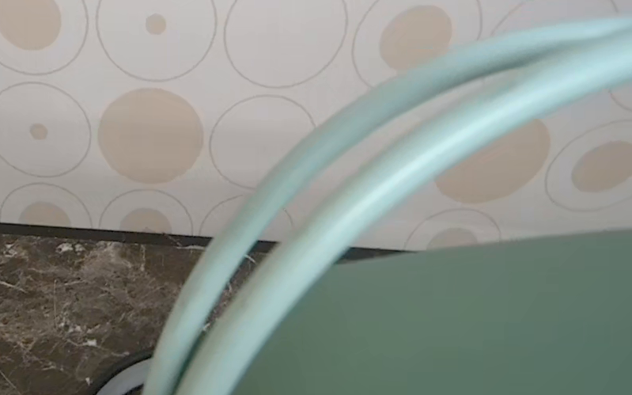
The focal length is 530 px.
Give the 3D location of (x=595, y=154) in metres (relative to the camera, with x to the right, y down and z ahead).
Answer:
(0.250, -0.042, 0.617)

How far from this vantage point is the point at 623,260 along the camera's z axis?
84mm

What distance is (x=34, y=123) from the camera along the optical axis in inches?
18.06

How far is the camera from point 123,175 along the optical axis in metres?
0.52

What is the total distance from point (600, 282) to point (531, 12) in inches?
18.44

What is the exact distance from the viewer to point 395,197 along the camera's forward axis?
6.8cm

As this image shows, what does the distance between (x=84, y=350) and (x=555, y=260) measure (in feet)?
1.39

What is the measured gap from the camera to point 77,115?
1.527 ft

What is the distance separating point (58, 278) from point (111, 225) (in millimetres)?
98

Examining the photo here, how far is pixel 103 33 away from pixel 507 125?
426 mm

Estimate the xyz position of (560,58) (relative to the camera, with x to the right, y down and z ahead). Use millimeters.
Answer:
(26, -15, 71)

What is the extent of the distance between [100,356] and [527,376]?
1.387 ft

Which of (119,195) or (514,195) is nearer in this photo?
(119,195)

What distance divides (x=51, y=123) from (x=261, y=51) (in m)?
0.21

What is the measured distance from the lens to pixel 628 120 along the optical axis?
0.60 m

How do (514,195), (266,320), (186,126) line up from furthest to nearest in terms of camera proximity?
(514,195)
(186,126)
(266,320)

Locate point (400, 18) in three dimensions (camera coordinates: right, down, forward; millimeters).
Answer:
(64, -141, 481)

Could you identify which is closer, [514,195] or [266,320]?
[266,320]

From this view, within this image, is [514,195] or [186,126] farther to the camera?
[514,195]

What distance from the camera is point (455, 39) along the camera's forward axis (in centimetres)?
50.6

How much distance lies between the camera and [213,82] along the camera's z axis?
478 millimetres

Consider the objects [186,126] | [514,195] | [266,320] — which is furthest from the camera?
[514,195]

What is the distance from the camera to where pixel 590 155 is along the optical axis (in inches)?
24.25
